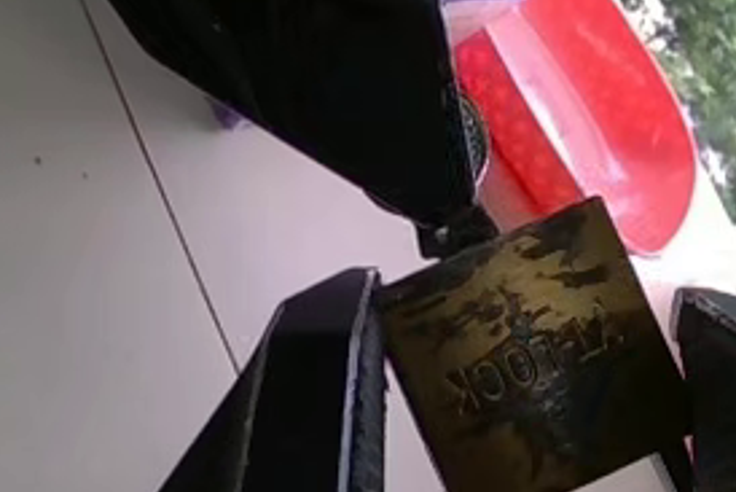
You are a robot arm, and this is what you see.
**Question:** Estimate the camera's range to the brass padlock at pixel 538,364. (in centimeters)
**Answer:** 10.0 centimeters

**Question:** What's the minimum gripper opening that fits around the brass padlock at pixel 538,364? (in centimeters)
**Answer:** 2.4 centimeters

